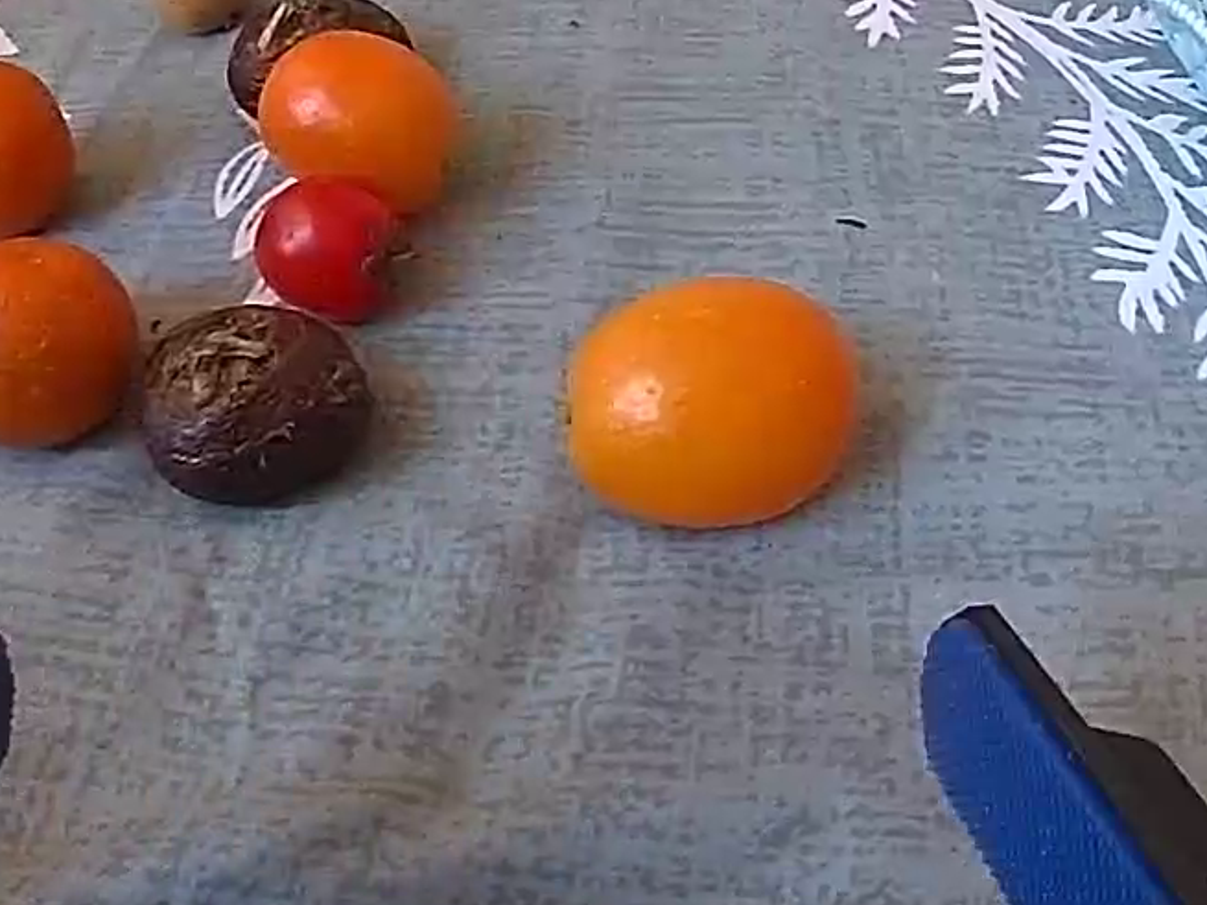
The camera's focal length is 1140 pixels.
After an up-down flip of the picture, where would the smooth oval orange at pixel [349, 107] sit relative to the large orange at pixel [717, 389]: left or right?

left

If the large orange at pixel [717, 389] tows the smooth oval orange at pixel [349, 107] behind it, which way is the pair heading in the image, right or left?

right

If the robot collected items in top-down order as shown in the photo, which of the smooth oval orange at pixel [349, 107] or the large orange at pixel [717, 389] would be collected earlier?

the smooth oval orange

